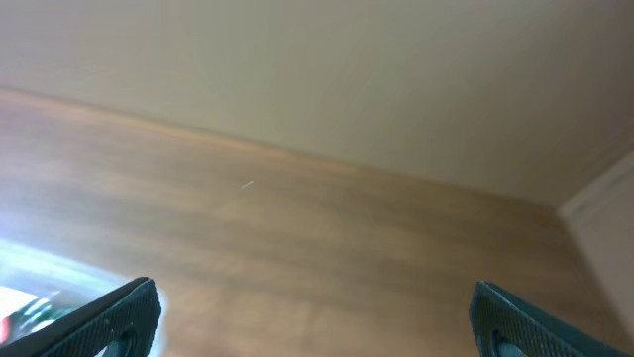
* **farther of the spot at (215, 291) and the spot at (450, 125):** The spot at (450, 125)
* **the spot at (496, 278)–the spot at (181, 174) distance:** 0.530 metres
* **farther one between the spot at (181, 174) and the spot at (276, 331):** The spot at (181, 174)
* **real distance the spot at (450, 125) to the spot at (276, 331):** 0.423 metres
